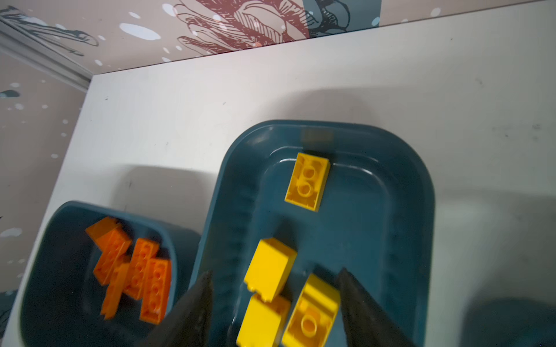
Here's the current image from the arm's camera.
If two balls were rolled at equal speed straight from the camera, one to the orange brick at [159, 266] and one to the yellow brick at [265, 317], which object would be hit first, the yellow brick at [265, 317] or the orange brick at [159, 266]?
the yellow brick
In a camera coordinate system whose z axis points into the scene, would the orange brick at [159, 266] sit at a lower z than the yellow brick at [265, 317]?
no
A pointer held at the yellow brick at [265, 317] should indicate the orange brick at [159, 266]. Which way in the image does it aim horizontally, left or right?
left
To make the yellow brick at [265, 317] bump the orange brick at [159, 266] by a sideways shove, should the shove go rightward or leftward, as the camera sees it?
leftward
